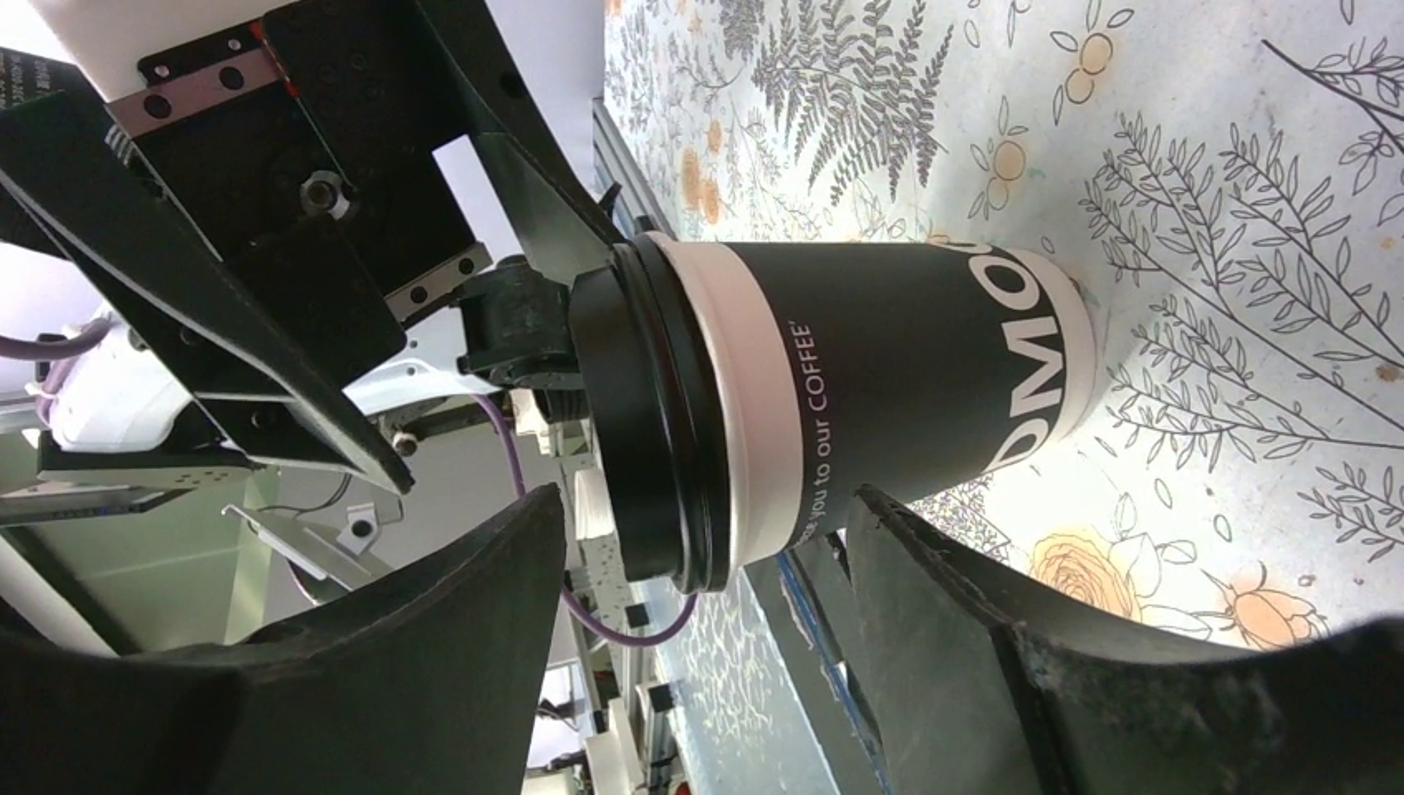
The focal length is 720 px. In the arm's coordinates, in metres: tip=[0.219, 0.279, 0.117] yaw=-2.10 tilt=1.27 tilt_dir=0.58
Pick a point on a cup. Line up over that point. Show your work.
Cup: at (878, 381)
Where the gripper would land: (704, 493)
Offset right in the picture: about -0.006 m, ignoring height (the point only appears right of the landing spot because of the viewpoint)
Offset up in the picture: about 0.018 m
Picture right, in the arm's axes = (cos(yaw), sin(yaw)) = (cos(-2.10), sin(-2.10)) = (-0.505, -0.863)
Picture up, in the arm's axes = (-sin(yaw), cos(yaw)) = (0.863, -0.505)
Move = offset right * picture right + offset up * picture up = -0.006 * (-0.505, -0.863) + 0.018 * (0.863, -0.505) = (0.019, -0.004) m
Goal = tip + move = (0.219, 0.279) + (0.019, -0.004) = (0.238, 0.275) m
Distance to move = sqrt(0.019^2 + (-0.004)^2) = 0.019 m
Lined up to begin with (within 0.02 m)? 0.019 < 0.02, so yes
